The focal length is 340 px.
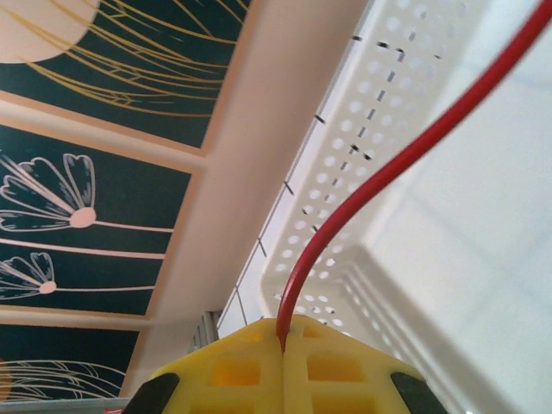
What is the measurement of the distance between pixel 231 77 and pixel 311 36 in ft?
0.404

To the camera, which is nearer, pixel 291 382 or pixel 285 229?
pixel 291 382

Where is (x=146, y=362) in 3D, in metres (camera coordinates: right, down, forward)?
(-0.272, 0.319, 0.710)

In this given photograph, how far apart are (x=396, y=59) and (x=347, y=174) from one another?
9.2 centimetres

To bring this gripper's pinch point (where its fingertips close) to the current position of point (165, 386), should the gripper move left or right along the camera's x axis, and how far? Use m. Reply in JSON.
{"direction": "left", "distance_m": 0.022}

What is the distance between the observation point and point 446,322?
0.222 m

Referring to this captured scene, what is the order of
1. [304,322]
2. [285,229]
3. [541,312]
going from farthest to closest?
1. [285,229]
2. [541,312]
3. [304,322]

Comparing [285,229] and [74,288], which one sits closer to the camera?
[285,229]

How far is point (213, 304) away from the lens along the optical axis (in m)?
0.674

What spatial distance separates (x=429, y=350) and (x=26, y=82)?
1.658 ft

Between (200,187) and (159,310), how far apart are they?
272mm

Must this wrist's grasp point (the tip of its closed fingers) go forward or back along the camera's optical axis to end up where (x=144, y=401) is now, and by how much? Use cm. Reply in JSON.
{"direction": "back", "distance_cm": 3.7}

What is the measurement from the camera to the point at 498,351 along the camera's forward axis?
0.628ft

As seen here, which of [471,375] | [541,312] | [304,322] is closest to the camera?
[304,322]

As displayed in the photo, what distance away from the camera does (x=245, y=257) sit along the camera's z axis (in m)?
0.633

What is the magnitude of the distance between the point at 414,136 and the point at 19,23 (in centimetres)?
43.6

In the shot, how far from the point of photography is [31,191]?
18.52 inches

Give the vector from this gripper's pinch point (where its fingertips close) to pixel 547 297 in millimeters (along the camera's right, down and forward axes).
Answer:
(139, 11, 83)

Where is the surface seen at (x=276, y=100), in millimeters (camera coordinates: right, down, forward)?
(1, -161, 498)

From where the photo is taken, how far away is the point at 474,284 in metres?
0.211

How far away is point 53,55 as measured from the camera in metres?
0.399

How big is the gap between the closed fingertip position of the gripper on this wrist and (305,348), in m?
0.022

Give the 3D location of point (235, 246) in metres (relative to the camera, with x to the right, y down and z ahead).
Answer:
(-0.073, 0.064, 0.614)

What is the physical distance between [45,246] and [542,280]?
0.601 metres

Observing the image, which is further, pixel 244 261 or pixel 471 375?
pixel 244 261

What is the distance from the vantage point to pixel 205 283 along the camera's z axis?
64.1cm

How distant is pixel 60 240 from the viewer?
0.519 m
